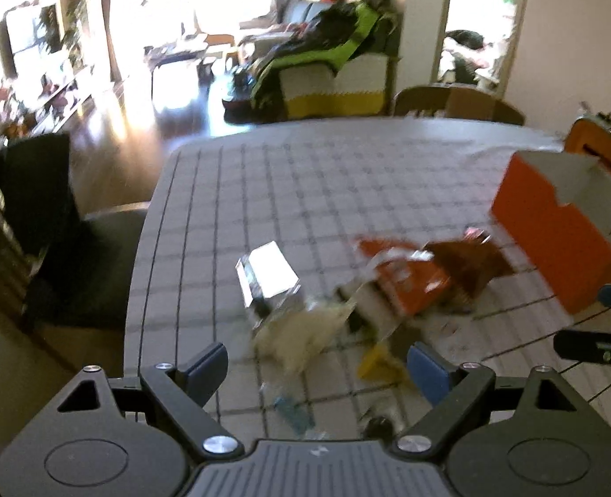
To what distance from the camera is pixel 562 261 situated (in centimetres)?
31.9

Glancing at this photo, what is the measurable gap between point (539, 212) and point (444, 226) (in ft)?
0.44

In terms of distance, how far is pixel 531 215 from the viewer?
0.36 meters

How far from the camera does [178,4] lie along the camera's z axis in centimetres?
318.0

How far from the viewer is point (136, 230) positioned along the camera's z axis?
85.1 cm

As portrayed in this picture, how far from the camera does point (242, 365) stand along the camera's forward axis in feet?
0.92

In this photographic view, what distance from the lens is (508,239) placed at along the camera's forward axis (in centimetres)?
40.6

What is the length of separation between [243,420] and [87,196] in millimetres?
2184

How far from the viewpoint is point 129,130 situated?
2509 millimetres

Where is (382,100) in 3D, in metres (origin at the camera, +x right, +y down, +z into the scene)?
(0.501, -0.990, 2.013)

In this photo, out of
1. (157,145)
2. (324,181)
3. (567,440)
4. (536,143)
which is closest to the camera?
(567,440)

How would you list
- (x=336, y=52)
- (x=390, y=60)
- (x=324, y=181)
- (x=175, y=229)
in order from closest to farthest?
(x=175, y=229) → (x=324, y=181) → (x=336, y=52) → (x=390, y=60)

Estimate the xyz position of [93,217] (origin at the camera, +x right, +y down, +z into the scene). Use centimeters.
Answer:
(-67.5, -10.8, 89.6)

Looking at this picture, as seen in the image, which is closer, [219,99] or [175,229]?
[175,229]

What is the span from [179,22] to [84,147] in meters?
2.19

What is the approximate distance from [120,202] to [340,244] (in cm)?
183.3

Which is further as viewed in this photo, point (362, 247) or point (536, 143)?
point (536, 143)

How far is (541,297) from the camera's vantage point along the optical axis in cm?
33.4

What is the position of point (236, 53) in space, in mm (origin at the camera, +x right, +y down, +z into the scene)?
(-874, -2442, 3564)

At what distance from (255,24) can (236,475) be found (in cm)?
478.7

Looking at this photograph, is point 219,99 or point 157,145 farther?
point 219,99

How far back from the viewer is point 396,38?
5.984 ft

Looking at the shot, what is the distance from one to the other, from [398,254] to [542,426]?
0.26 m
